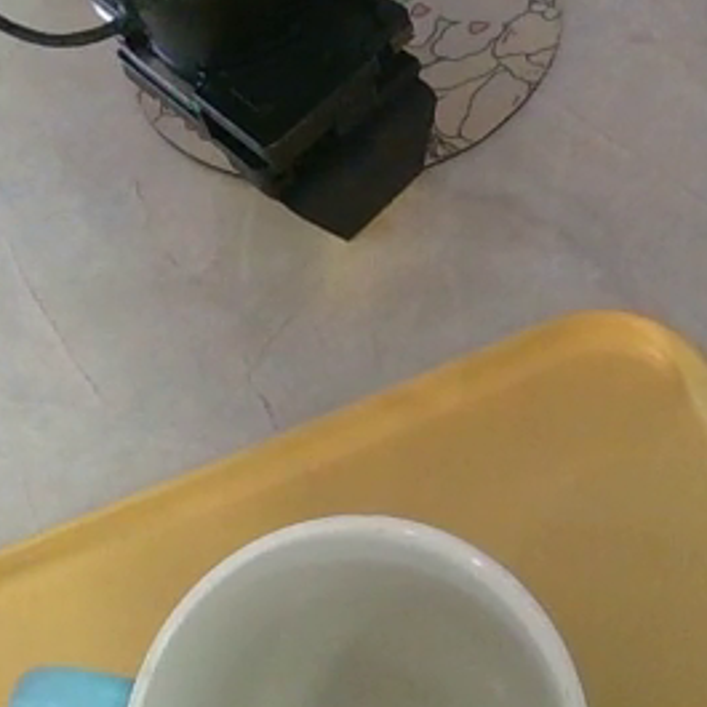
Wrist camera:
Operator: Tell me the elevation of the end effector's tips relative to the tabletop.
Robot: approx. 8 inches
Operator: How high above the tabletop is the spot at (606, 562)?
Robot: approx. 0 inches
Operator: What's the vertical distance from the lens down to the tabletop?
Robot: approx. 12 inches
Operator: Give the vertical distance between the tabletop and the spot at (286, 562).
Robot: approx. 4 inches
